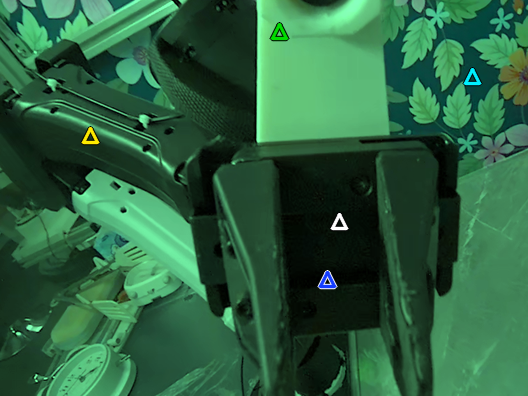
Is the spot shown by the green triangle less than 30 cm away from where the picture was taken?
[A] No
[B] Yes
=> [B] Yes
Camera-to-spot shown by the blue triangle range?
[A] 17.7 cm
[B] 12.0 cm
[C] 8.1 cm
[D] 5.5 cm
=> [A] 17.7 cm
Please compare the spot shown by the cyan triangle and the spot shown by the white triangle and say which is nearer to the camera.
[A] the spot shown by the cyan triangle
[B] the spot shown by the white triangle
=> [B] the spot shown by the white triangle
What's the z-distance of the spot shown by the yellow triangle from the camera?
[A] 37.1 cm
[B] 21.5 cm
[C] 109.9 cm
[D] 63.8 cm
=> [A] 37.1 cm
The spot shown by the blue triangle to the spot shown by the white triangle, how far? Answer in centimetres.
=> 2.2 cm
